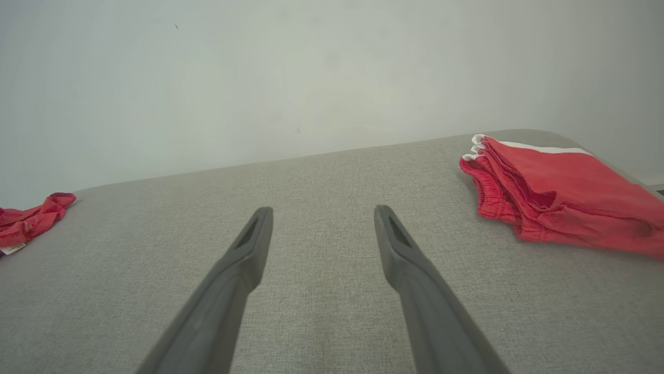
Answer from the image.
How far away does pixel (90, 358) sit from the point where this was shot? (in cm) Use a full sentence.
Along the camera's viewing axis, pixel (90, 358) is 20.7 cm out.

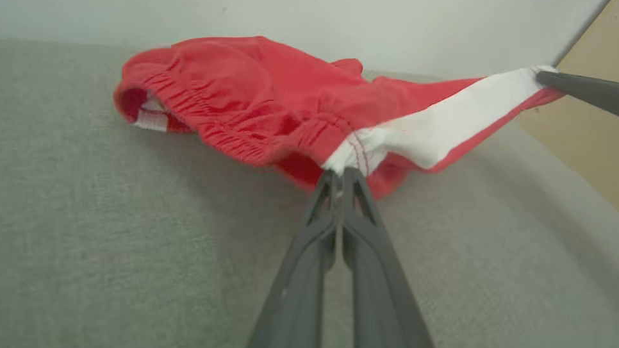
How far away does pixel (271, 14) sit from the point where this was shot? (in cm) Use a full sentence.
Along the camera's viewing axis, pixel (271, 14) is 48.0 cm out.

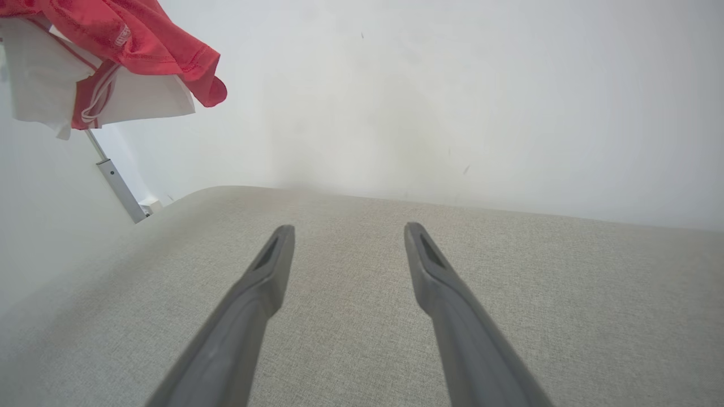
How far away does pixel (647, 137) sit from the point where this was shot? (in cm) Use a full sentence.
Along the camera's viewing axis, pixel (647, 137) is 39.2 cm out.

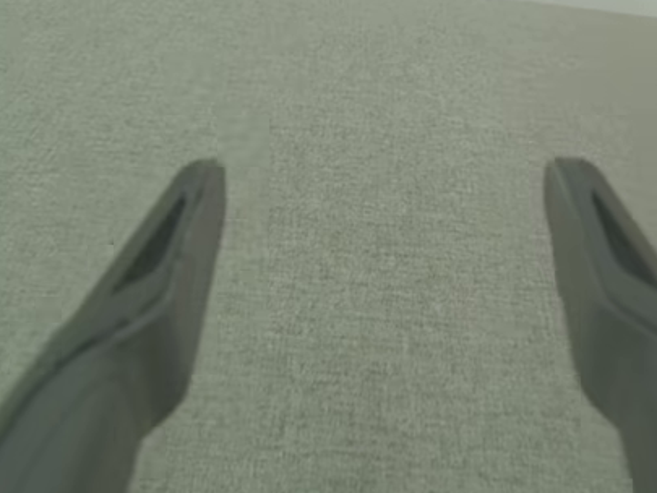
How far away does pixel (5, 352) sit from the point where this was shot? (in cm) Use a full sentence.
Along the camera's viewing axis, pixel (5, 352) is 22.7 cm out.

